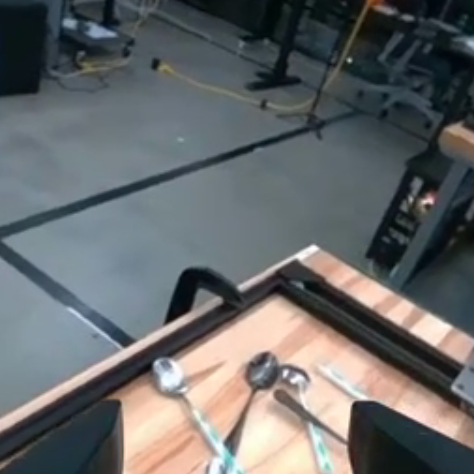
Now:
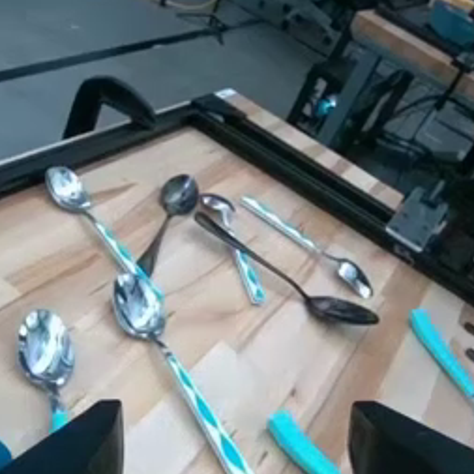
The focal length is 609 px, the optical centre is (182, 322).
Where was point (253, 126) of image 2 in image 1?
[330, 288]
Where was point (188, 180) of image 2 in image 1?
[269, 358]
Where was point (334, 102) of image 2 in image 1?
[431, 199]
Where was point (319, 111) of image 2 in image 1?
[416, 208]
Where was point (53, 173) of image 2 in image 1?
[158, 365]
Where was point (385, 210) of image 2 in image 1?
[453, 365]
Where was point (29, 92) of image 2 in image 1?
[141, 206]
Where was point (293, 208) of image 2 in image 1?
[364, 370]
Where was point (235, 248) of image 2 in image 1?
[308, 421]
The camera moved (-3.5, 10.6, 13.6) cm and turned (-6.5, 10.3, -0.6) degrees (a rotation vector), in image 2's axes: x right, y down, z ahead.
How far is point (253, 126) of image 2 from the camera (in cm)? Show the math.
Match in image 1: (330, 288)
Lens distortion: small
Corrected for the turn = (330, 288) rotated by (6.5, -10.3, 0.6) degrees = (219, 221)
Disparity in y = 221 - 126 = 95 px
Pixels from centre = 221 - 322 = -101 px
Depth = (focal length * move down - pixels from centre * move ahead) / disparity = (609 * 10.6 - (-101) * 13.6) / 95 = (6455.4 - (-1373.6)) / 95 = 7829 / 95 = 82.4 cm
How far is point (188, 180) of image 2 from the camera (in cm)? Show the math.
Match in image 1: (269, 358)
Lens distortion: small
Corrected for the turn = (269, 358) rotated by (6.5, -10.3, 0.6) degrees = (159, 289)
Disparity in y = 289 - 180 = 109 px
Pixels from centre = 289 - 322 = -33 px
Depth = (focal length * move down - pixels from centre * move ahead) / disparity = (609 * 10.6 - (-33) * 13.6) / 109 = (6455.4 - (-448.8)) / 109 = 6904.2 / 109 = 63.3 cm
